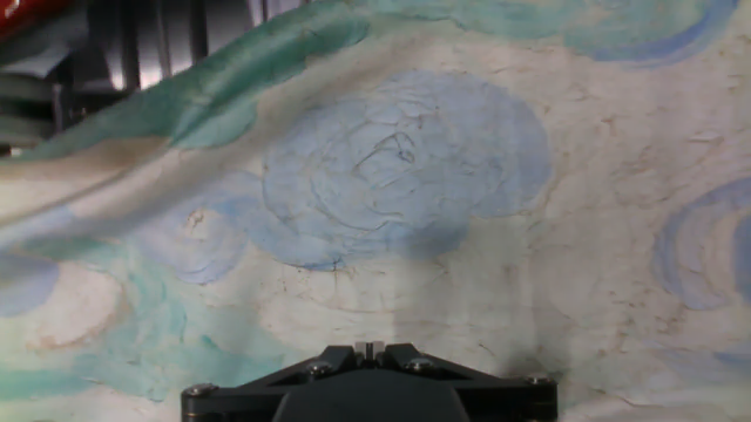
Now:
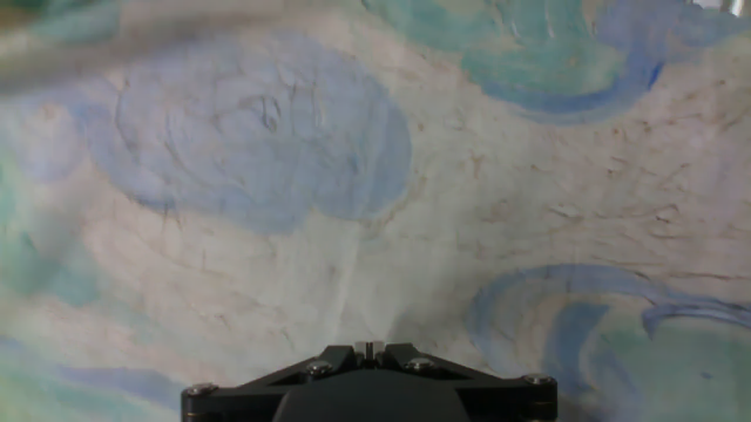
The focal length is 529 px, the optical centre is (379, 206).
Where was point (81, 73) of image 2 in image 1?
[224, 169]
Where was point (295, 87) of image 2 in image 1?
[420, 116]
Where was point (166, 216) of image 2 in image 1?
[336, 272]
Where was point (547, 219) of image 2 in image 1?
[692, 151]
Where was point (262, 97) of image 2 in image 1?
[393, 136]
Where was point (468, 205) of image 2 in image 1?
[615, 164]
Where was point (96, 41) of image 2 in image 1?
[236, 134]
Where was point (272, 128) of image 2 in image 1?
[411, 158]
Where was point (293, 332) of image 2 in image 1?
[491, 342]
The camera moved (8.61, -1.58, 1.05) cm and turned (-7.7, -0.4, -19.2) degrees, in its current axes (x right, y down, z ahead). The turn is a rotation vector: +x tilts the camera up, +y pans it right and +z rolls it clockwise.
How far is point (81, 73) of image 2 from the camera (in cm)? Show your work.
Match in image 1: (224, 169)
Lens distortion: small
Corrected for the turn = (224, 169) rotated by (7.7, 0.4, 19.2) degrees = (257, 48)
Parallax in x = 257 − 81 = 176 px
Pixels from centre = 257 − 379 = -122 px
Depth = (focal length × move right − pixels from centre × move ahead) / parallax = (529 × 8.61 − (-122) × 1.05) / 176 = (4554.69 − (-128.1)) / 176 = 4682.79 / 176 = 26.6 cm
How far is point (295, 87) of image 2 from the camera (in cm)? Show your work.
Match in image 1: (420, 116)
Lens distortion: small
Corrected for the turn = (420, 116) rotated by (7.7, 0.4, 19.2) degrees = (465, 62)
Parallax in x = 465 − 295 = 170 px
Pixels from centre = 465 − 379 = 86 px
Depth = (focal length × move right − pixels from centre × move ahead) / parallax = (529 × 8.61 − 86 × 1.05) / 170 = (4554.69 − 90.3) / 170 = 4464.39 / 170 = 26.3 cm
